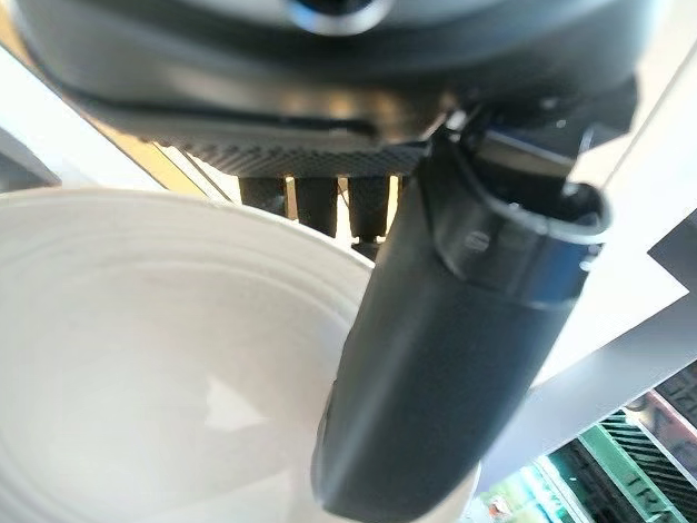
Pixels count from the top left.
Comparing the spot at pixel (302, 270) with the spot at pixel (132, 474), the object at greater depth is the spot at pixel (132, 474).
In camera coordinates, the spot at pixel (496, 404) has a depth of 66 millimetres.
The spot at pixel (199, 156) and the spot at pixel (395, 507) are 94 millimetres apart.
